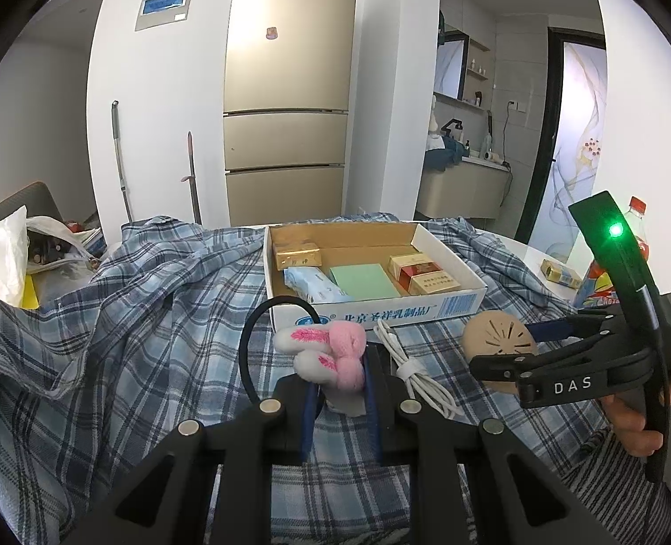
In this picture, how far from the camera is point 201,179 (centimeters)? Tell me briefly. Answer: 139.4 centimetres.
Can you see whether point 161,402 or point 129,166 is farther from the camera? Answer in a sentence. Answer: That's point 129,166.
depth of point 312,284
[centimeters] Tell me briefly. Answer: Around 26.7 centimetres.
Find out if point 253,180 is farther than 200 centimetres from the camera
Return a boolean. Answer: false
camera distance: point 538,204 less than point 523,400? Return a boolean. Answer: false
